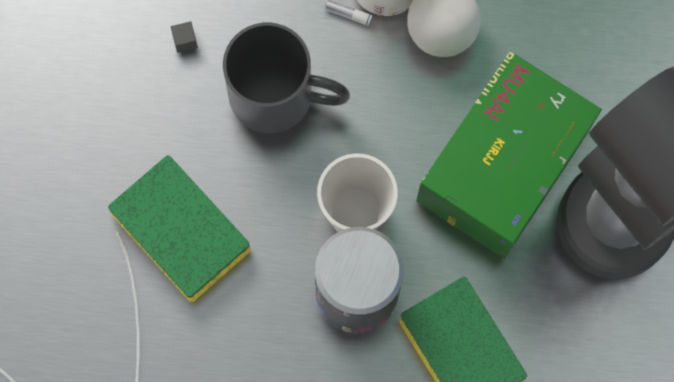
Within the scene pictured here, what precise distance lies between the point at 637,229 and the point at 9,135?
57.9cm

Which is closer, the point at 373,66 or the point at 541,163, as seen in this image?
the point at 541,163

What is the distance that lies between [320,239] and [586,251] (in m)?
0.237

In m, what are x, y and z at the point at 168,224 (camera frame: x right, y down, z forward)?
(-0.150, 0.030, 1.452)

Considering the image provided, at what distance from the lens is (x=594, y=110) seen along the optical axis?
143.5 centimetres

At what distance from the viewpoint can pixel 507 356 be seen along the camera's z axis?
4.654ft

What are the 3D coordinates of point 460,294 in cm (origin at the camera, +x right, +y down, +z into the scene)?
(10.8, 9.1, 143.1)

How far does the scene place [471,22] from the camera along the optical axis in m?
1.468

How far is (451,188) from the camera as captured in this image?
141.8cm

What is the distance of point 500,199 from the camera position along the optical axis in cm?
141.6

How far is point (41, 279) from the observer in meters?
1.466

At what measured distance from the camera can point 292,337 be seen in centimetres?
145.6

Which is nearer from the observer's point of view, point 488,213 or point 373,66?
point 488,213

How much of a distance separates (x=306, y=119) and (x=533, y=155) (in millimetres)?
217

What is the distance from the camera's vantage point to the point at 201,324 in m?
1.458

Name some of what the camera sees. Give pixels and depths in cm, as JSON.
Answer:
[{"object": "sponge", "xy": [180, 228], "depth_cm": 145.1}, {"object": "can", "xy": [358, 278], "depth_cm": 135.7}]

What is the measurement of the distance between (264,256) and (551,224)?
261mm
